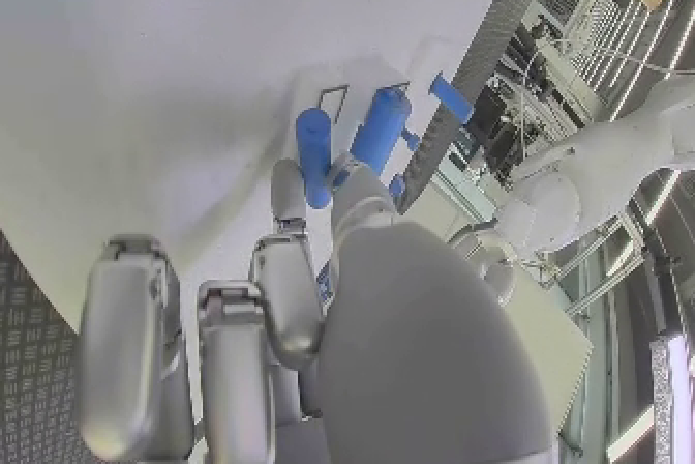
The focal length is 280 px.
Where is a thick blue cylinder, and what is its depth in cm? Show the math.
Position in the image: (375, 141)
Endpoints: (365, 120), (400, 137)
Span in the image = √((400 - 365)² + (137 - 120)²) = 39 px
Real span ≈ 2.2 cm
Depth = focal length × real span / span in the image = 280 × 2.2 / 39 = 15.8 cm
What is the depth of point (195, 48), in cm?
6.8
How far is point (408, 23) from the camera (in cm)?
14.8
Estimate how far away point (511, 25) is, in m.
0.392
